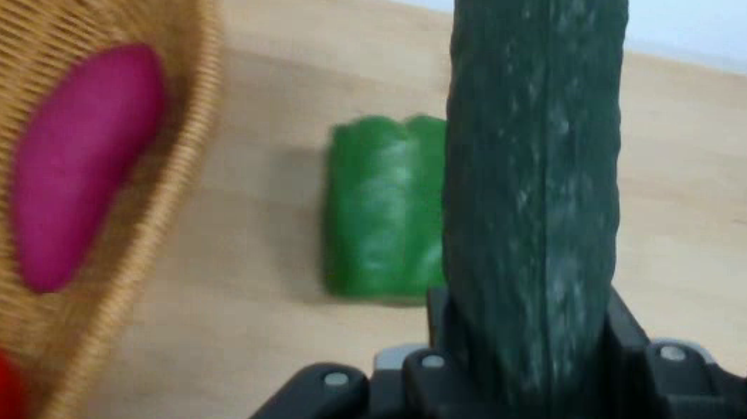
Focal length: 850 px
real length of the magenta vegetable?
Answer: roughly 0.108 m
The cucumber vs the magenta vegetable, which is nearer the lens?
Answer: the cucumber
